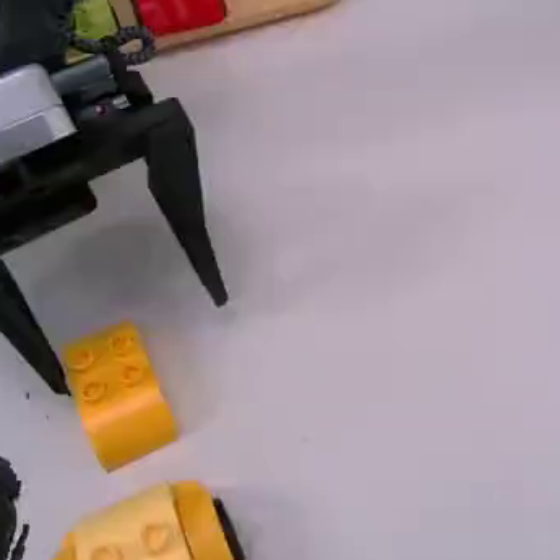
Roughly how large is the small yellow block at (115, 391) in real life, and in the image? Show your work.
True size ≈ 5.3 cm
Opposite edges: (93, 337), (141, 454)
Size in the image = √((141 - 93)² + (454 - 337)²) = 126 px
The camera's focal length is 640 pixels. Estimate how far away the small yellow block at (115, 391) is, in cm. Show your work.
Depth = focal length × true size / size in the image = 640 × 5.3 / 126 = 26.9 cm
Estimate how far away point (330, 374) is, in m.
0.28
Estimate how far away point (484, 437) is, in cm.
25.6
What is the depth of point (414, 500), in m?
0.24
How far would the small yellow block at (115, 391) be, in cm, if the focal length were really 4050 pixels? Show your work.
Depth = focal length × true size / size in the image = 4050 × 5.3 / 126 = 170.4 cm
